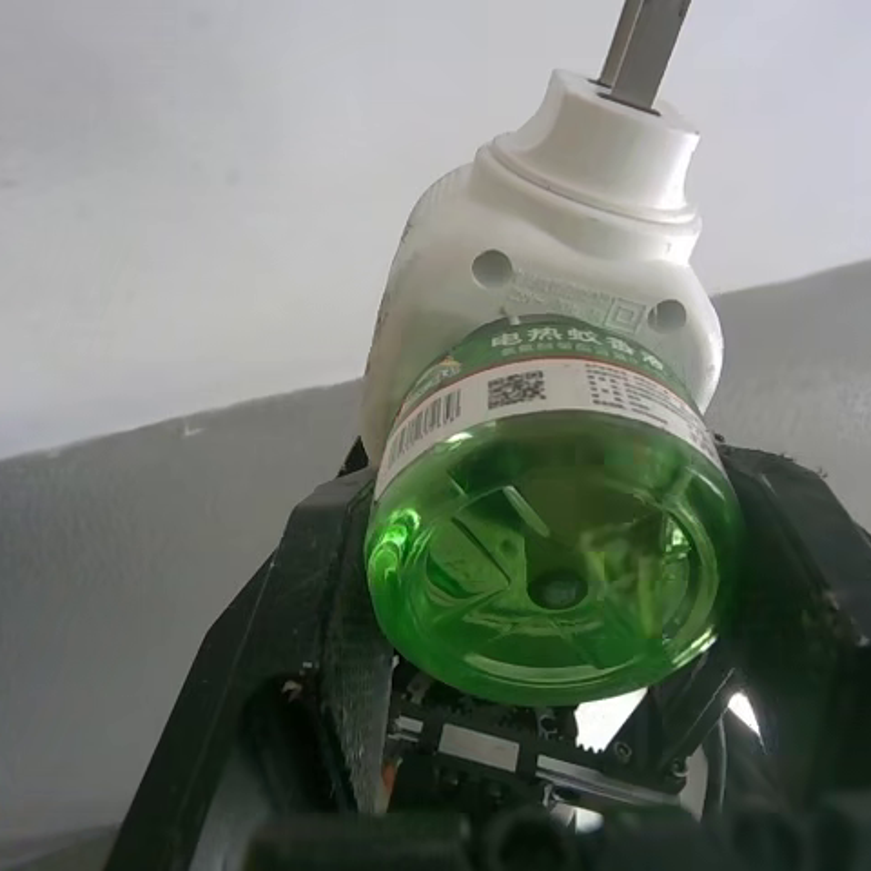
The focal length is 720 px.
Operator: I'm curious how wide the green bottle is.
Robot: about 4 centimeters
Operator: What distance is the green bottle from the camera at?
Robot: about 8 centimeters
